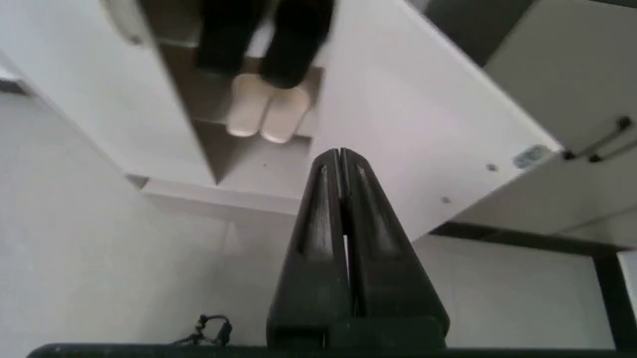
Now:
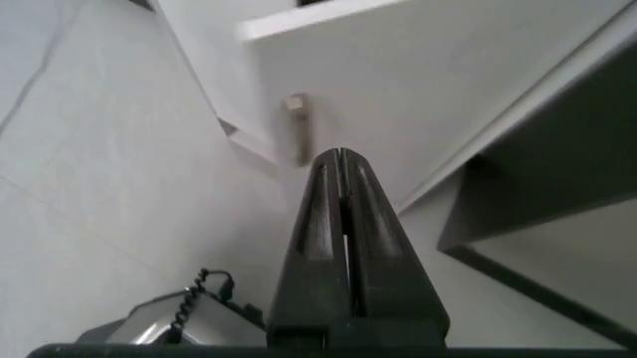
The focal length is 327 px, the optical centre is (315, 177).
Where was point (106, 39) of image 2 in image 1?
out of view
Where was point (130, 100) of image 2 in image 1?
[21, 184]
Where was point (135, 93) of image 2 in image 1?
[25, 175]
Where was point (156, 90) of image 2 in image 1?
[49, 166]
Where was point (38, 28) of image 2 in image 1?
out of view
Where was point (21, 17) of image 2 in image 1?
out of view
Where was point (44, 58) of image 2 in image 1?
out of view
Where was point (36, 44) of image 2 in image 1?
out of view
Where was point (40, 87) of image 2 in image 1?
out of view
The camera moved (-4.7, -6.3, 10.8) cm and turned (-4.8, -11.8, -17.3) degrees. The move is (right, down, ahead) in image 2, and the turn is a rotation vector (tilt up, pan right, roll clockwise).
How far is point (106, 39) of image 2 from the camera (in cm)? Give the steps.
In image 1: out of view, so can't triangulate
Depth by eye ≈ 115.5 cm
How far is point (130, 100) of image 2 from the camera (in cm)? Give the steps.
In image 1: (21, 184)
Lens distortion: small
Without the rotation = (21, 184) rotated by (4.8, 11.8, 17.3) degrees = (135, 91)
Disparity in y = 91 − 100 = -9 px, too small to triangulate
Depth by eye ≈ 108.4 cm
